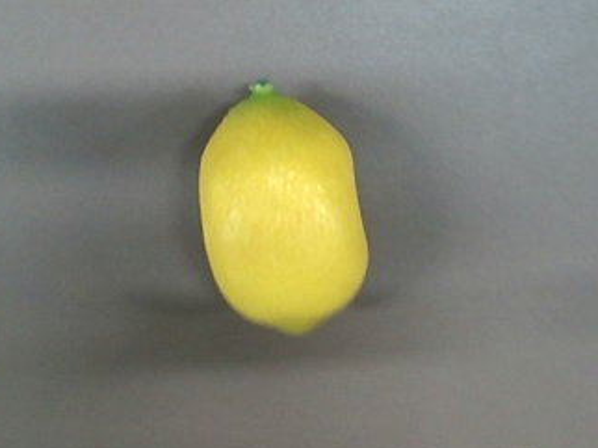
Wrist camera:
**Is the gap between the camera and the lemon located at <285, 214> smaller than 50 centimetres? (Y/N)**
Y

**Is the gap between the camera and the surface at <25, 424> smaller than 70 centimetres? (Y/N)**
Y

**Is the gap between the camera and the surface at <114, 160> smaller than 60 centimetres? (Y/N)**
Y

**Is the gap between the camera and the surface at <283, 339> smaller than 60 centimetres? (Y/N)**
Y

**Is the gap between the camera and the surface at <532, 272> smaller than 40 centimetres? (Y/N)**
Y

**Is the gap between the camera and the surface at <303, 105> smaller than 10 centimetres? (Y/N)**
N

